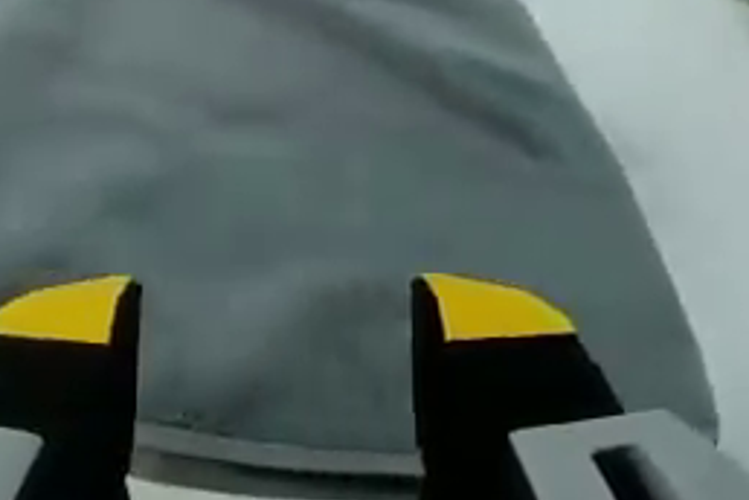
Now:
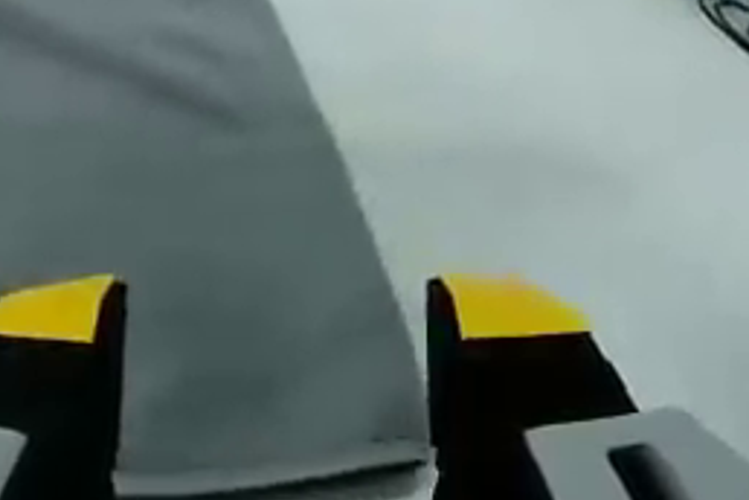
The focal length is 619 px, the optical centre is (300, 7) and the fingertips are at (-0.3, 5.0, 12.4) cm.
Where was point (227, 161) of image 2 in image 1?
[541, 188]
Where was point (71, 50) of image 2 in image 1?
[399, 64]
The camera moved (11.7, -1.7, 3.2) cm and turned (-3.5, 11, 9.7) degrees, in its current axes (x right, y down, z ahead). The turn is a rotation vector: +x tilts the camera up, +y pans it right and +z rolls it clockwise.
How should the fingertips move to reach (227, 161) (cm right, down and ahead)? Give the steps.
Match in image 1: (541, 188)
Lens distortion: too large to triangulate
Depth by eye ≈ 28.7 cm
Right of the camera ≈ -3.5 cm
Down from the camera ≈ 7.3 cm
Offset = (right, down, depth) - fingertips = (-3.5, 7.3, 28.7) - (-0.3, 5.0, 12.4) = (-3.2, 2.3, 16.3) cm
Is that point where the fingertips would close? no
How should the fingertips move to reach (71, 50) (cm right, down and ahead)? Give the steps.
Match in image 1: (399, 64)
Lens distortion: small
Without the rotation = (399, 64) rotated by (3.5, -11, -9.7) degrees = (285, 18)
Shift in x = 285 - 71 = 214 px
Pixels from centre = 285 - 300 = -15 px
Depth = (focal length × move right - pixels from centre × move ahead) / shift = (619 × 11.7 - (-15) × 3.2) / 214 = (7242.3 - (-48)) / 214 = 7290.3 / 214 = 34.1 cm
Right of the camera ≈ -13.3 cm
Down from the camera ≈ 2.5 cm
Offset = (right, down, depth) - fingertips = (-13.3, 2.5, 34.1) - (-0.3, 5.0, 12.4) = (-13.0, -2.5, 21.7) cm
Is that point where the fingertips would close? no
